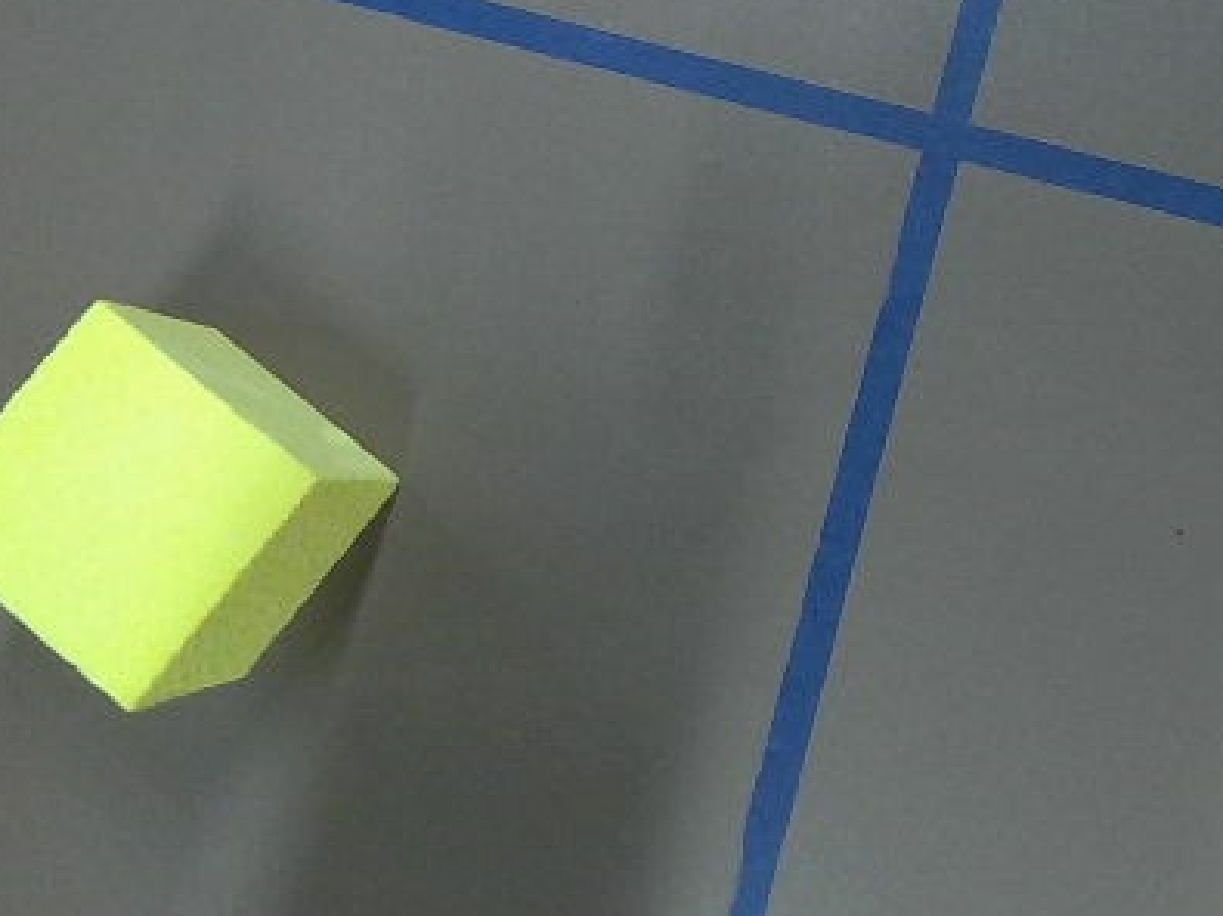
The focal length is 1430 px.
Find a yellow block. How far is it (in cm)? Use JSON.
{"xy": [159, 499], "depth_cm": 29.4}
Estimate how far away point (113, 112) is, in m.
0.37
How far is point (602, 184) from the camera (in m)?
0.37
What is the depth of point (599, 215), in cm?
36.8
